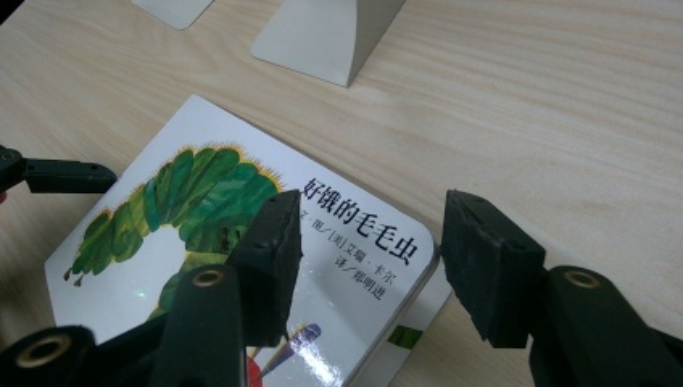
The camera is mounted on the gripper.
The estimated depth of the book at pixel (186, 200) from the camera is 0.200 m.
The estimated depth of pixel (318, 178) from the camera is 0.176 m.
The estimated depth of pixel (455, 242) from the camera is 0.093 m.
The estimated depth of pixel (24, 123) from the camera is 0.278 m.
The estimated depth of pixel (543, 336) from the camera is 0.068 m.
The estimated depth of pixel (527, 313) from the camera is 0.073 m.
